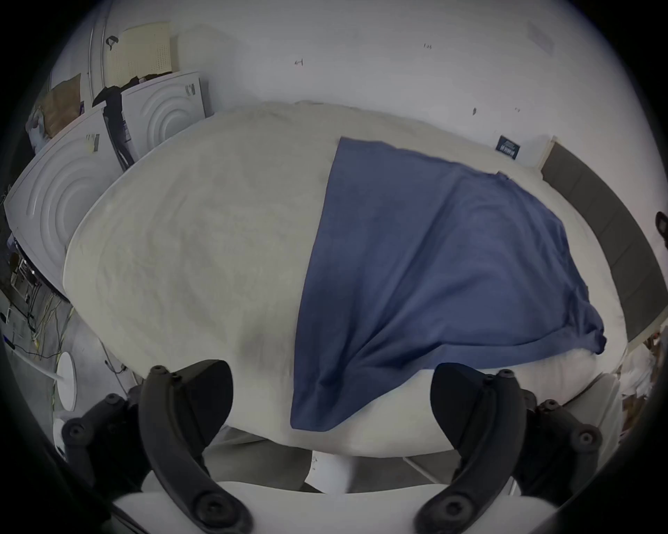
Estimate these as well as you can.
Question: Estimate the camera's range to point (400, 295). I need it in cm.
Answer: Around 18.5 cm.

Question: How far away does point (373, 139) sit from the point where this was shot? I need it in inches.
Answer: About 17.1 in from the camera.

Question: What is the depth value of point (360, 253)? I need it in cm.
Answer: Estimated at 21.0 cm.

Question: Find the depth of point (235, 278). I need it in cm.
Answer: Depth: 18.5 cm.

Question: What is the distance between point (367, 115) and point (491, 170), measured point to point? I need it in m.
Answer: Roughly 0.523 m in a straight line.

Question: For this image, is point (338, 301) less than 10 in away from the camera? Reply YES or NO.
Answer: YES

